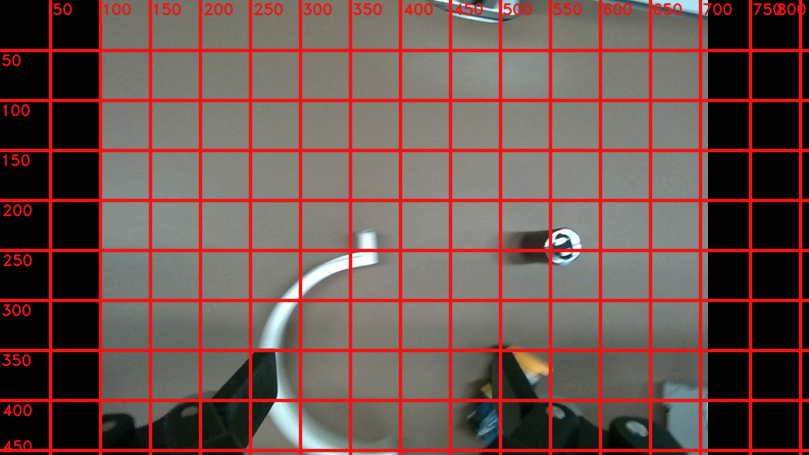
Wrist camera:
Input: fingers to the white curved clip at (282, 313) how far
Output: 5.5 inches
